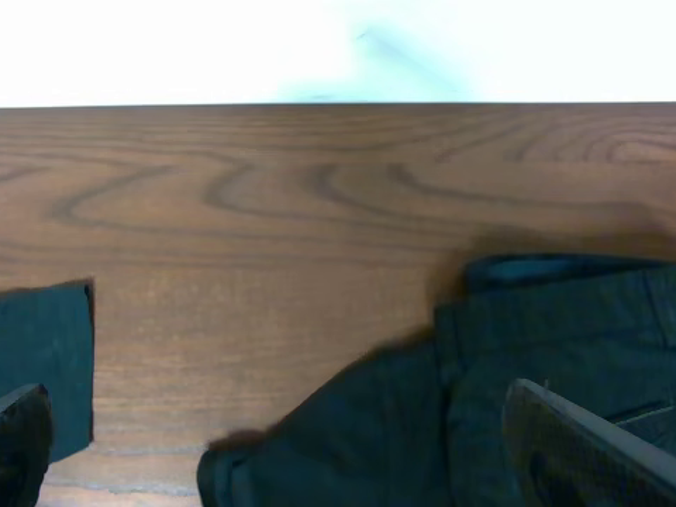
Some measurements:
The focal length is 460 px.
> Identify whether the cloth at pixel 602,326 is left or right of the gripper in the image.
right
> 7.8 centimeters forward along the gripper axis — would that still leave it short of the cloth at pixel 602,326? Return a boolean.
true
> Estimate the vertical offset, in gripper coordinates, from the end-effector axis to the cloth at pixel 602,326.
down 10.6 centimeters
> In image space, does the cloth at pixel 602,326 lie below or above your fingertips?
above
